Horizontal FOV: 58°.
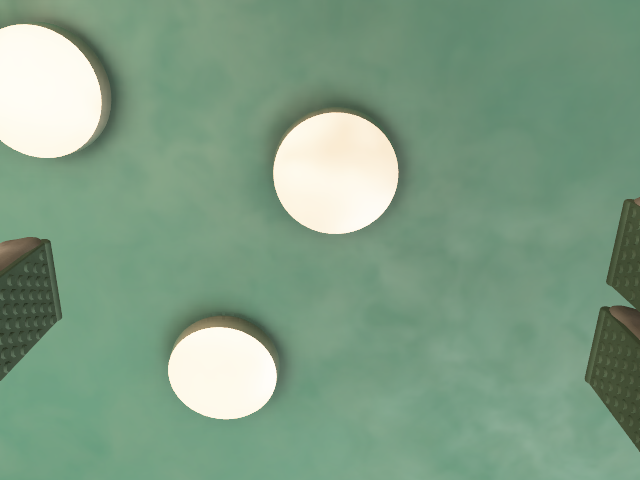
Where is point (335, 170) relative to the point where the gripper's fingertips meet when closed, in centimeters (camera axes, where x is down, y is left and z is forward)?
(-4.7, -0.5, 10.1)

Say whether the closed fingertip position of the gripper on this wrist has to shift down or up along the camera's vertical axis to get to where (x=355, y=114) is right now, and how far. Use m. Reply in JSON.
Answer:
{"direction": "up", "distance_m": 0.072}

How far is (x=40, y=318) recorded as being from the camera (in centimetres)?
16.6

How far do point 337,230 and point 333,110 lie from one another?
2.30 inches

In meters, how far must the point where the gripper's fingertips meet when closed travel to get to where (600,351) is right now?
0.084

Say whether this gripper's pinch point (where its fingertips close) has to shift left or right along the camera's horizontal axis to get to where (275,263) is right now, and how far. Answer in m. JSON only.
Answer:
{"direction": "left", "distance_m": 0.026}

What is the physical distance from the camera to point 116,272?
0.314 m

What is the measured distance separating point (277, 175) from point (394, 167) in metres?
0.056

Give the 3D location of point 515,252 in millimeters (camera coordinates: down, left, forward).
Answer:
(7, -103, 306)

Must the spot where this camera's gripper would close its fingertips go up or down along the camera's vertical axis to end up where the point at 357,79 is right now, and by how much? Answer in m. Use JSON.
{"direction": "up", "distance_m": 0.090}

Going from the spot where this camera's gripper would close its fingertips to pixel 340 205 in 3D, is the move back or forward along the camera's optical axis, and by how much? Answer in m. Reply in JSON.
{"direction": "forward", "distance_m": 0.107}

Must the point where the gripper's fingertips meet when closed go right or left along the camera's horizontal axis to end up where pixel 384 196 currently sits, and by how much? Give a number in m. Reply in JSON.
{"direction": "right", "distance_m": 0.029}

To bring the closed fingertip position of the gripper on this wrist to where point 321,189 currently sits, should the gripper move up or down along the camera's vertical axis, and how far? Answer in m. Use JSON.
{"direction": "up", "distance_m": 0.038}

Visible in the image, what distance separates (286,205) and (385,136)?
5.8 centimetres

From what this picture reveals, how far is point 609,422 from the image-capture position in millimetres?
345

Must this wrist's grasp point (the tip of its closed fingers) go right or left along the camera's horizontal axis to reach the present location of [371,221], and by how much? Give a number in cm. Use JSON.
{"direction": "right", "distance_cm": 2.3}

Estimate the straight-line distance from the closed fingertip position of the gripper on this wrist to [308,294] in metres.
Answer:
0.143

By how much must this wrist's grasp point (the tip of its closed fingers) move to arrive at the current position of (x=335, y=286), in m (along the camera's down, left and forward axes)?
(0.011, -0.006, 0.140)

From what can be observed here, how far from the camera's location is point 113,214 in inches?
11.87

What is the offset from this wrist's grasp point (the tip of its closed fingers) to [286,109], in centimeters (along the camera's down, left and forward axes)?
(-7.7, 1.9, 10.5)
